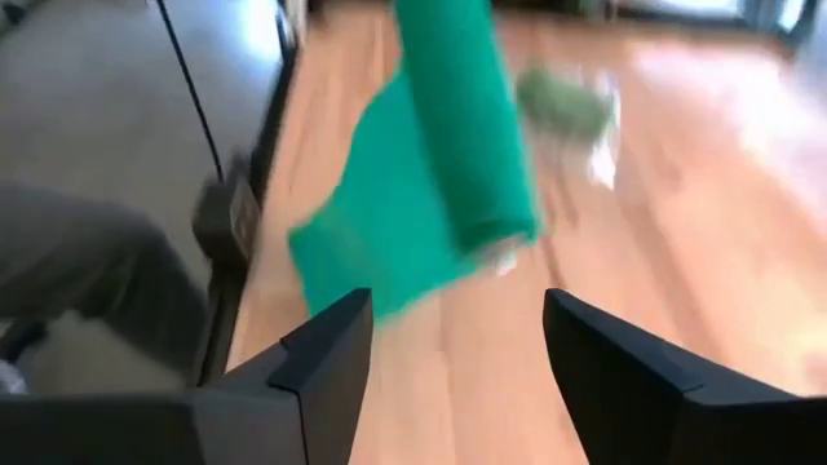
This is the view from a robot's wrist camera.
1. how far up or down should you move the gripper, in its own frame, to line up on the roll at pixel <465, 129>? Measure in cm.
It's 4.1 cm up in the gripper's frame.
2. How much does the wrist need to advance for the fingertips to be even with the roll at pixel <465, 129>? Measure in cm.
That'd be 3.4 cm.
